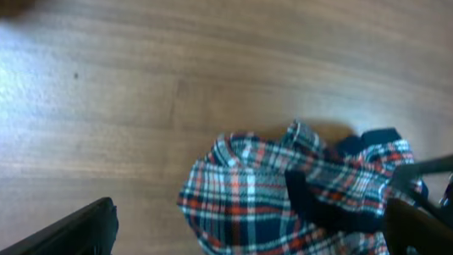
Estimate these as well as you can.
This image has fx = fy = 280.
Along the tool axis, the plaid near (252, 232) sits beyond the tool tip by 0.13 m.
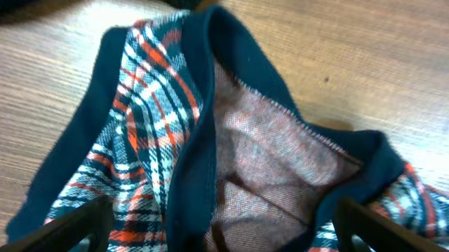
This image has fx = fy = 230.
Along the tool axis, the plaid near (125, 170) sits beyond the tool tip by 0.05 m.
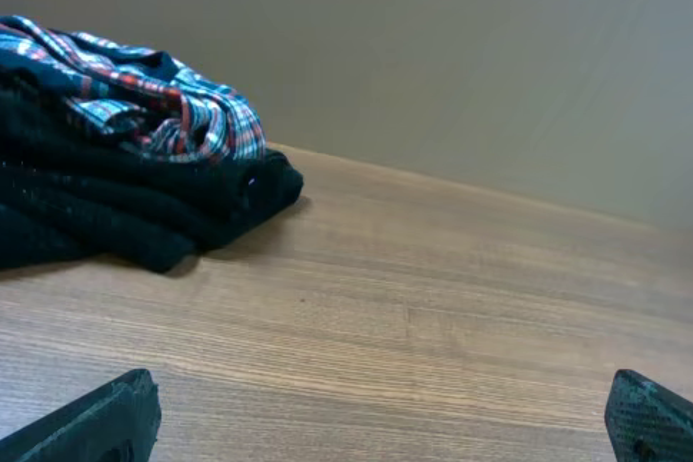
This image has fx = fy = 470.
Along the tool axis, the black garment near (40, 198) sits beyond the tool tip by 0.22 m.
